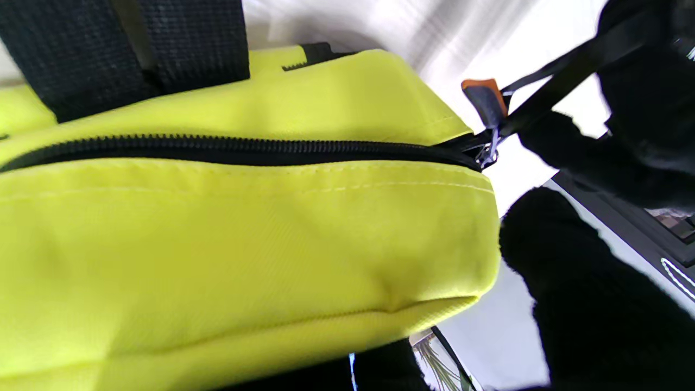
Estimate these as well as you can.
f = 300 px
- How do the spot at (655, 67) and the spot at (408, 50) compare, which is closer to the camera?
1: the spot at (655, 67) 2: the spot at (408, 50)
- 1: the spot at (655, 67)
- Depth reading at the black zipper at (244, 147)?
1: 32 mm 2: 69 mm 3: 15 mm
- 2: 69 mm
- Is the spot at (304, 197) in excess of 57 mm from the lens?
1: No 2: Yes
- 2: Yes
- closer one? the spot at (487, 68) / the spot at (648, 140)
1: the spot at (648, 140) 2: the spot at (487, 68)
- 1: the spot at (648, 140)
